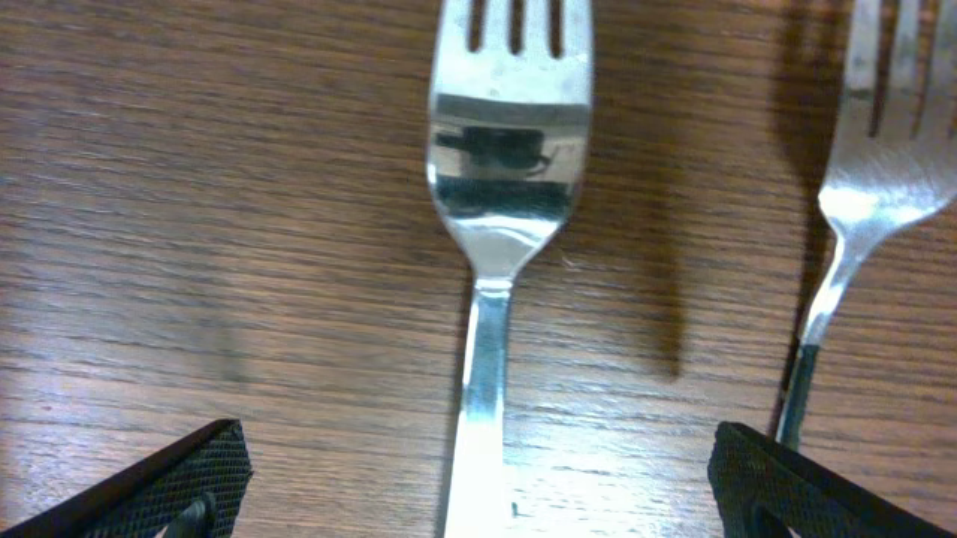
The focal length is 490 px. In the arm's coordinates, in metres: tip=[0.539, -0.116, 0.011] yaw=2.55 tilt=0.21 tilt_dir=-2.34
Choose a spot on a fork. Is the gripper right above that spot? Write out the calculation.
Fork: pixel (888, 187)
Spot straight below the gripper: (471, 411)
Gap right in the image ~ 0.073 m
Gap up in the image ~ 0.050 m
Image right, in the arm's axes = (cos(yaw), sin(yaw)) = (cos(2.55), sin(2.55)) = (-0.830, 0.558)
Image up, in the arm's axes = (-sin(yaw), cos(yaw)) = (-0.558, -0.830)
Move = gap right * image right + gap up * image up = 0.073 * (-0.830, 0.558) + 0.050 * (-0.558, -0.830) = (-0.088, -0.001) m
New position = tip + move = (0.539, -0.116) + (-0.088, -0.001) = (0.451, -0.117) m
Distance to move = sqrt((-0.088)**2 + (-0.001)**2) = 0.088 m
Lined up (within 0.02 m)? 0.088 >= 0.02, so no
